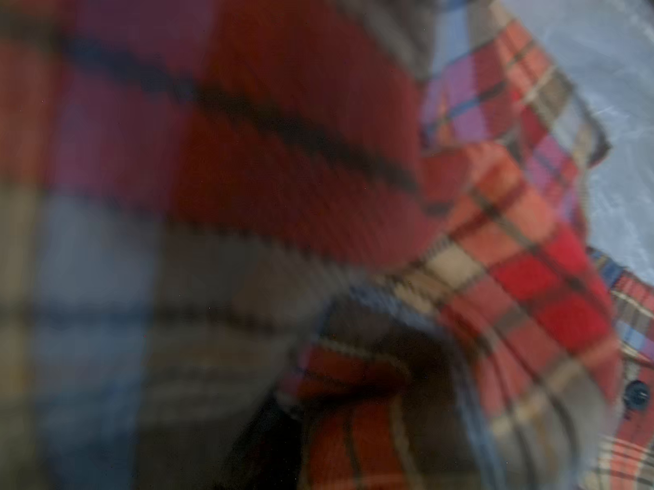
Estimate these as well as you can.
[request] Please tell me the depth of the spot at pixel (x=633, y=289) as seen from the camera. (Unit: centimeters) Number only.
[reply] 15.8
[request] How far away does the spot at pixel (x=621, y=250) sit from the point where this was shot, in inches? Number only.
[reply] 6.5
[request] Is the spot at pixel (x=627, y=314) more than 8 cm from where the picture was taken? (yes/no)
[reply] yes
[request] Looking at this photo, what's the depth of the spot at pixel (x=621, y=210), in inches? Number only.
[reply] 6.5
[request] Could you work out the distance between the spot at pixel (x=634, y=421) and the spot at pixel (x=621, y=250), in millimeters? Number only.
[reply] 84
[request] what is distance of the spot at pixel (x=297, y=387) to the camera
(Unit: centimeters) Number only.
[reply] 6.7
